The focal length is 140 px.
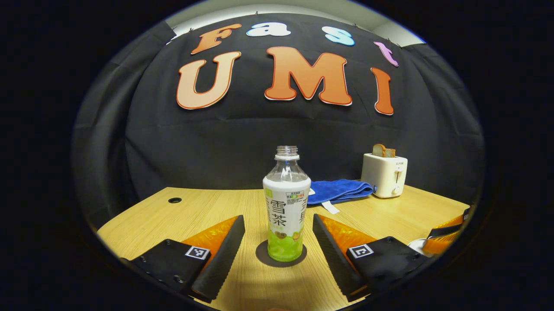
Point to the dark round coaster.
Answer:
(278, 264)

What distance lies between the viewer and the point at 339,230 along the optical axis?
0.10 m

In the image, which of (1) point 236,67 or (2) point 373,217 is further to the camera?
(1) point 236,67

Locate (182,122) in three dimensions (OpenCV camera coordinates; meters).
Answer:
(-0.368, -0.160, 0.434)

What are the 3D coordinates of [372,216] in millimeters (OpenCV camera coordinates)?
(253, 173, 269)

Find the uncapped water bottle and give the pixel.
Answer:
(287, 207)

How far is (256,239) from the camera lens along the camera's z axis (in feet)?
0.75

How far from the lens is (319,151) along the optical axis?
502 mm

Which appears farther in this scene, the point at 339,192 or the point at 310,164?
the point at 310,164

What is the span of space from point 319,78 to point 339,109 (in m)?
0.16

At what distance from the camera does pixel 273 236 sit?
15.5 centimetres

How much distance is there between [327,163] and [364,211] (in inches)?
10.37

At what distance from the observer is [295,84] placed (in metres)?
0.43

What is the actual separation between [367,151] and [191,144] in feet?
2.40

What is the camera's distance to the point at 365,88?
0.46m

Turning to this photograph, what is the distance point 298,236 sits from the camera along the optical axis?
0.505 ft

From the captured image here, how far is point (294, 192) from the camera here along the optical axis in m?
0.13

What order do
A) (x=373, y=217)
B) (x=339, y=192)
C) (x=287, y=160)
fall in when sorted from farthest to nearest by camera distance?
(x=339, y=192), (x=373, y=217), (x=287, y=160)

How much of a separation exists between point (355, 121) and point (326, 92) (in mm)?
185
